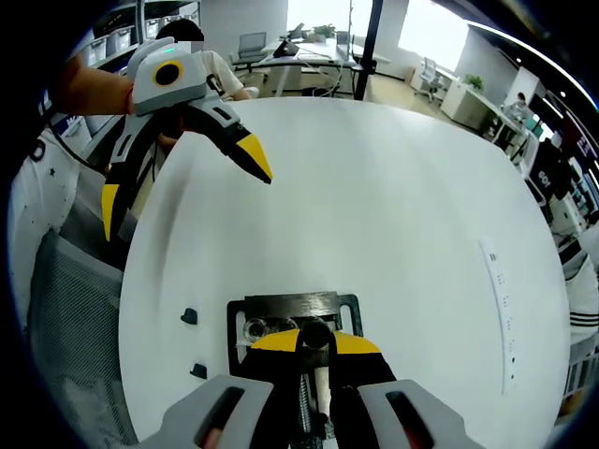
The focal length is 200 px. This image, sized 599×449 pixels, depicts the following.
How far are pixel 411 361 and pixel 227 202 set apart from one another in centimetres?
30.4

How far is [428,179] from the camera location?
30.8cm

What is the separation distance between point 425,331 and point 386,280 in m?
0.082

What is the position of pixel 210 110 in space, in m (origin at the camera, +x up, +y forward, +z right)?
(0.122, 0.147, -0.096)

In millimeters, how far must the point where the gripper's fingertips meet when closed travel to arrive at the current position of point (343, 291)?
85

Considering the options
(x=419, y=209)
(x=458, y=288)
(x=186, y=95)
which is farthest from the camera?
(x=419, y=209)

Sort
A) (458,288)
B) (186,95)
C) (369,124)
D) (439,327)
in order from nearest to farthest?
(186,95) < (439,327) < (458,288) < (369,124)

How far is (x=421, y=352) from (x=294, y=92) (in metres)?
2.489

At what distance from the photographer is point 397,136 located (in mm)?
372

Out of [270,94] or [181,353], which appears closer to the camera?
[181,353]

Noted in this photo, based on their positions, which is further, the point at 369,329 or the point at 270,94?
the point at 270,94

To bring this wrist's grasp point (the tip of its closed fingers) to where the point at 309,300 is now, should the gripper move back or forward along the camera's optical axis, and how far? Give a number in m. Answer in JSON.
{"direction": "forward", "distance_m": 0.034}

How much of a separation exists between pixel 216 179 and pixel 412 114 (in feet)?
1.851

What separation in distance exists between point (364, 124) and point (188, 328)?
1.574 feet

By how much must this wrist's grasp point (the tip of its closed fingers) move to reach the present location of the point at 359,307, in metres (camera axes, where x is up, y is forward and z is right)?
(-0.014, 0.071, 0.050)

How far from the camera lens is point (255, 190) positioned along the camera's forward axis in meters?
0.266

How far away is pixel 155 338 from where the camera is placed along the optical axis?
0.158m

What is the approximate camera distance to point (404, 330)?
7.23 inches

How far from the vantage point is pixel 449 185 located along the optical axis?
309mm

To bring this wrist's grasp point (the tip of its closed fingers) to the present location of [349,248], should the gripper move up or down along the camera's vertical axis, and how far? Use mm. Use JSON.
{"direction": "up", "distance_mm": 47}

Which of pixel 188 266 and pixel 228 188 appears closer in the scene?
pixel 188 266

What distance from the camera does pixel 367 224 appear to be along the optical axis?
249 millimetres

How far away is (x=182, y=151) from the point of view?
12.31 inches

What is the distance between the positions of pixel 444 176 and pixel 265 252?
1.196ft

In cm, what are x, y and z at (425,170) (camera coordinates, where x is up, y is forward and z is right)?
(12.6, 32.0, 22.3)

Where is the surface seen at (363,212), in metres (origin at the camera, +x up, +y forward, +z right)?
(0.031, 0.258, 0.073)

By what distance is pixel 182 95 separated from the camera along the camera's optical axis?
0.128 meters
